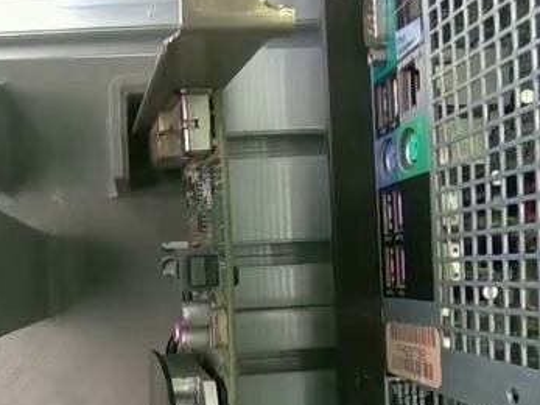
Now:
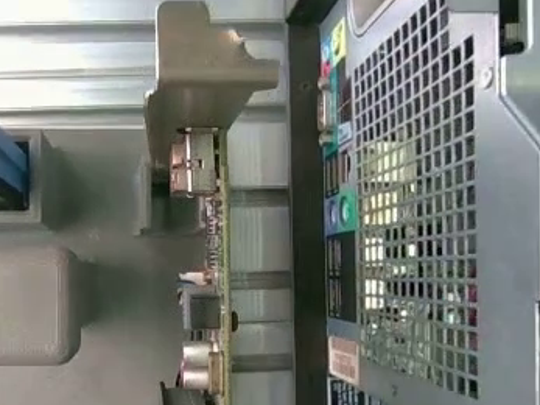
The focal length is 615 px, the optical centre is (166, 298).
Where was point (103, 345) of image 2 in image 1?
[77, 344]
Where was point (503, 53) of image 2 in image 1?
out of view
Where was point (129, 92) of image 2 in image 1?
[102, 8]
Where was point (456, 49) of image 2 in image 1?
out of view
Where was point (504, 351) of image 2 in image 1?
out of view
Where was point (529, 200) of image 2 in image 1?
out of view
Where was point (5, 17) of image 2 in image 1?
out of view
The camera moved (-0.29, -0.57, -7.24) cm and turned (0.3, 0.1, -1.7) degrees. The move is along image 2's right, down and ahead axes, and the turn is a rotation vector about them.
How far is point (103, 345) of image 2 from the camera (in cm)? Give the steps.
Match in image 1: (77, 344)
Lens distortion: small
Without the rotation = (77, 344) rotated by (-0.3, -0.1, 1.7) degrees = (74, 345)
Shift in x = 74 - 103 = -29 px
Pixels from centre = 74 - 166 = -92 px
Depth = (focal length * move right - pixels from centre * move ahead) / shift = (615 * (-0.29) - (-92) * (-7.24)) / (-29) = (-178.35 - 666.08) / (-29) = -844.43 / (-29) = 29.1 cm
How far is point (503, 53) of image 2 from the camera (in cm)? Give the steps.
Match in image 1: out of view, so can't triangulate
Estimated depth: about 14.3 cm
